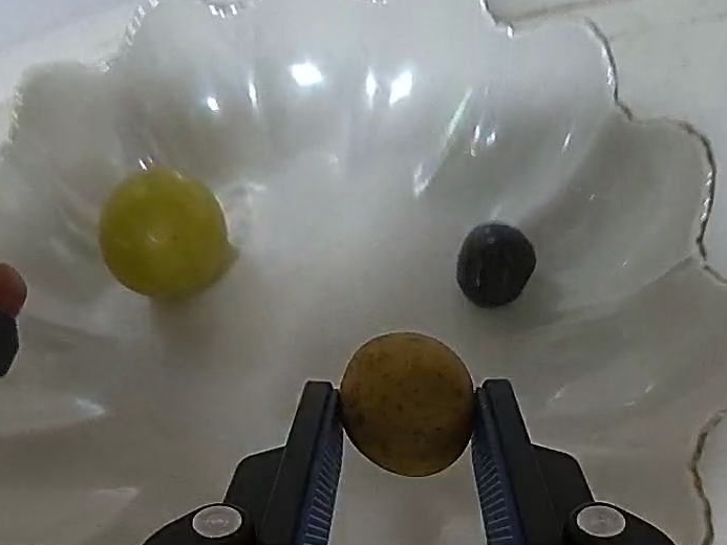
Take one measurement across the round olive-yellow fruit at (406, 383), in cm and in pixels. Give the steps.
Actual span ~ 2.7 cm
Edges: (406, 332), (406, 475)
Span in pixels = 475 - 332 = 143 px
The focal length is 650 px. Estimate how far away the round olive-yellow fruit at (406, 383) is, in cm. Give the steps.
Depth = focal length * actual span / span in pixels = 650 * 2.7 / 143 = 12.3 cm
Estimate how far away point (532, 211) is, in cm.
23.0
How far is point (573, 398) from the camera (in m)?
0.191
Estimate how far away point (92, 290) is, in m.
0.241
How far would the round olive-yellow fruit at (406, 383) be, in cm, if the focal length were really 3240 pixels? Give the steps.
Depth = focal length * actual span / span in pixels = 3240 * 2.7 / 143 = 61.2 cm
